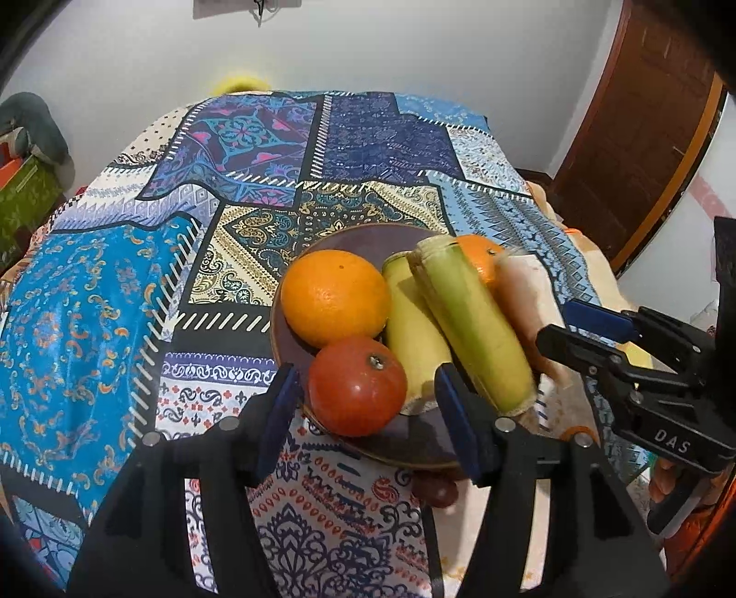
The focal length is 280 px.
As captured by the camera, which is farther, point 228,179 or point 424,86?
point 424,86

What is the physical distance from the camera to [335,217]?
10.39 inches

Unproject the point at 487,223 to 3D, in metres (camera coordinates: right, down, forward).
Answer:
(0.136, -0.084, 0.296)

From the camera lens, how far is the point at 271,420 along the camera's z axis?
0.081m

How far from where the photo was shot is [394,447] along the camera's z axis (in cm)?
13.4

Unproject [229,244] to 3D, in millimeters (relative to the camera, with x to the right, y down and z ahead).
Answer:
(-118, -44, 217)

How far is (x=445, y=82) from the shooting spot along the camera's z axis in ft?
3.407

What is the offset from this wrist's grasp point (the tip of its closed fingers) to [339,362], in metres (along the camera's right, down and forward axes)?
(-0.013, -0.006, -0.010)

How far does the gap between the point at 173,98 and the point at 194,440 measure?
127.3cm

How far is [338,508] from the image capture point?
120 millimetres

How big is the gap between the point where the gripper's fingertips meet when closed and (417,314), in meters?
0.050

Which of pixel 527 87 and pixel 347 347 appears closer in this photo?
pixel 347 347

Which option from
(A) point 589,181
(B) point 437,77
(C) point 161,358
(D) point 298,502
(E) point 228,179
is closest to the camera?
(D) point 298,502

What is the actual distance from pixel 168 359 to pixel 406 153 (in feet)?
1.168

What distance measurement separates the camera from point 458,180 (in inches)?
13.54

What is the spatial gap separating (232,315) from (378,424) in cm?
12.2

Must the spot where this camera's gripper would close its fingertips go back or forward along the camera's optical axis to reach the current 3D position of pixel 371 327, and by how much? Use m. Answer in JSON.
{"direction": "forward", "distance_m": 0.025}

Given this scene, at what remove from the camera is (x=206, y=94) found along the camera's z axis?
0.767m

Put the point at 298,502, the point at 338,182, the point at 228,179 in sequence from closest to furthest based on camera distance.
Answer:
the point at 298,502 → the point at 228,179 → the point at 338,182

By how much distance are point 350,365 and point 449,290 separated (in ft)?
0.208

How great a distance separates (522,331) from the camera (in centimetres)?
14.2

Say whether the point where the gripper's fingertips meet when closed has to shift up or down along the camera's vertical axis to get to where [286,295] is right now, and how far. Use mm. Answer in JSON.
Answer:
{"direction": "up", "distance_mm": 36}

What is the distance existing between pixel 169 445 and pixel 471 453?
0.092 meters

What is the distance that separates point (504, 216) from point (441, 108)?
0.268 meters

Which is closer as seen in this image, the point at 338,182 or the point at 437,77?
the point at 338,182

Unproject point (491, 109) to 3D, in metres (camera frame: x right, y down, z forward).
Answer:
(0.688, -1.045, 1.214)

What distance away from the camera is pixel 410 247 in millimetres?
236
